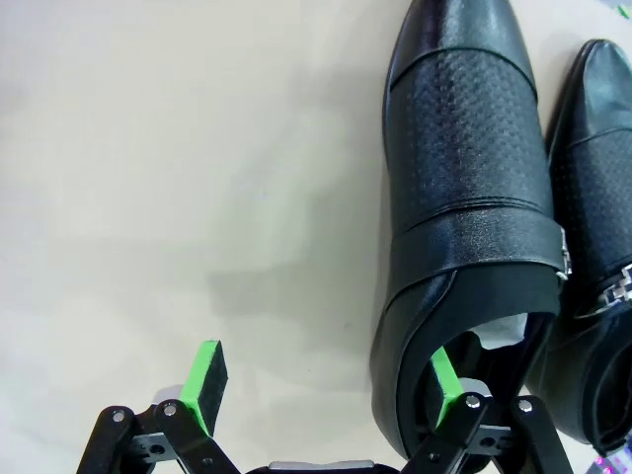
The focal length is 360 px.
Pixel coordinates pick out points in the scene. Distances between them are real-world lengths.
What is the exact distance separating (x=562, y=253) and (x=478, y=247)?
1.81 inches

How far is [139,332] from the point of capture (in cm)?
21.1

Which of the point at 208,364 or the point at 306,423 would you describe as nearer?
the point at 208,364

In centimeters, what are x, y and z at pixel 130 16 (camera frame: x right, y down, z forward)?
(-10.6, -13.0, 15.7)

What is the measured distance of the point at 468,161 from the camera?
0.423 ft

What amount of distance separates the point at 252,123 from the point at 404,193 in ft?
0.29

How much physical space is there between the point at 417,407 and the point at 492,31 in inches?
6.73

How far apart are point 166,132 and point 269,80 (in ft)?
0.20

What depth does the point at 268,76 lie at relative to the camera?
175 mm

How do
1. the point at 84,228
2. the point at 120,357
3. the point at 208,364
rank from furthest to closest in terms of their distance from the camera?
the point at 120,357 → the point at 84,228 → the point at 208,364

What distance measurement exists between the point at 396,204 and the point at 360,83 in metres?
0.07

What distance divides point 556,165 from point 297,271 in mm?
171

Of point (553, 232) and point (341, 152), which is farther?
point (341, 152)

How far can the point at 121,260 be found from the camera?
7.75 inches

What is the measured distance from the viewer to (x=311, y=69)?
0.17 metres

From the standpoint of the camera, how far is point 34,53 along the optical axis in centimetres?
15.4

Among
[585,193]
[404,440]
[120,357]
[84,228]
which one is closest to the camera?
[404,440]

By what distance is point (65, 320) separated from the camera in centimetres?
20.6

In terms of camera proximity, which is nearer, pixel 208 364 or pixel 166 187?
pixel 208 364

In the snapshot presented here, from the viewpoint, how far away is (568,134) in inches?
6.76

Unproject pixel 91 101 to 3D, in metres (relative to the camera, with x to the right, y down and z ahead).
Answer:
(-0.131, -0.083, 0.169)

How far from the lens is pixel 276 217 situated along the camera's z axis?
0.20 m

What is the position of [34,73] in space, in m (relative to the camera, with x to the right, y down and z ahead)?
(-0.179, -0.108, 0.158)
